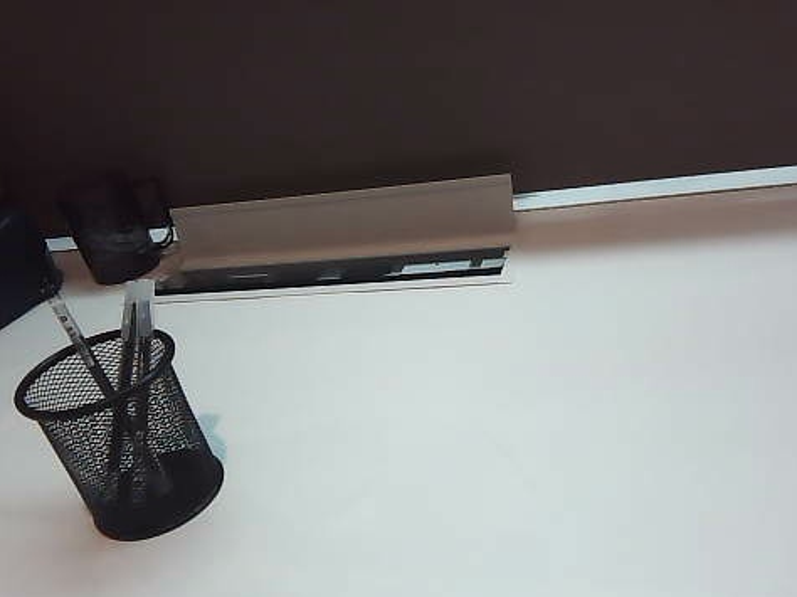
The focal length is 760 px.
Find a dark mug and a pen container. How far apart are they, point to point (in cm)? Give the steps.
Dark mug: pixel (108, 211), depth: about 78.9 cm
Pen container: pixel (126, 438), depth: about 42.8 cm
Offset across the image: about 26.4 cm
Depth offset = 78.9 - 42.8 = 36.1 cm
Distance = sqrt(offset across the image^2 + depth offset^2) = sqrt(26.4^2 + 36.1^2) = 44.7 cm
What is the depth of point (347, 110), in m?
0.729
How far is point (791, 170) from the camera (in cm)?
68.3
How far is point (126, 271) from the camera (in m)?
0.821
